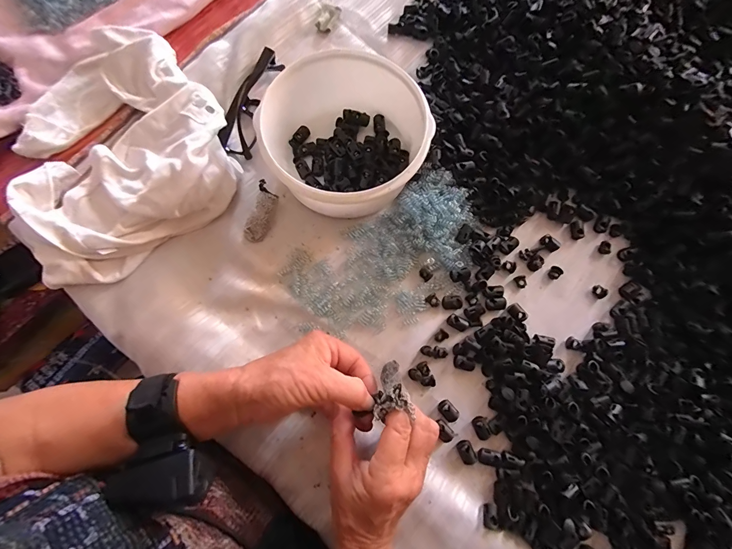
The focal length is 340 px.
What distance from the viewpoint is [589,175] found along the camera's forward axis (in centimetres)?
37.1

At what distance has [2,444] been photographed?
0.774 feet

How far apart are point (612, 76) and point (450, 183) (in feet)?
0.63

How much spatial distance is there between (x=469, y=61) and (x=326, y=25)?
185 mm

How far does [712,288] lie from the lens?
336 mm

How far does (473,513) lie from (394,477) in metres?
0.12

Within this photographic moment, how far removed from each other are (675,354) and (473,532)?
10.40 inches

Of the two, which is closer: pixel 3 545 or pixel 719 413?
pixel 3 545

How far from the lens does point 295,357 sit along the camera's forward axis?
0.28 m

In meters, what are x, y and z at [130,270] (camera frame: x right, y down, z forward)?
(-0.246, -0.004, 0.357)

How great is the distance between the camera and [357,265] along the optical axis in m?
0.36

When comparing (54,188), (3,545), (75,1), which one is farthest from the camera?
(75,1)

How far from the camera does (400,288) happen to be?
14.12 inches

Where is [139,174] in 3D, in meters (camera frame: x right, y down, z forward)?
(-0.237, -0.105, 0.357)

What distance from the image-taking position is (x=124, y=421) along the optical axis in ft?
0.82

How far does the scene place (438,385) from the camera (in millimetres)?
340

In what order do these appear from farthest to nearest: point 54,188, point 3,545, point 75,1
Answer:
point 75,1
point 54,188
point 3,545

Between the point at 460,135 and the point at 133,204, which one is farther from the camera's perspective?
the point at 460,135

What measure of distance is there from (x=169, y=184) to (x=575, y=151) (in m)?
0.42

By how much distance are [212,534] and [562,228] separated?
0.45 m

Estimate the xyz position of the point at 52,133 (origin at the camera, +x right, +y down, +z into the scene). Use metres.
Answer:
(-0.361, -0.162, 0.393)

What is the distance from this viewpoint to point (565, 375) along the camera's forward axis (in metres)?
0.34
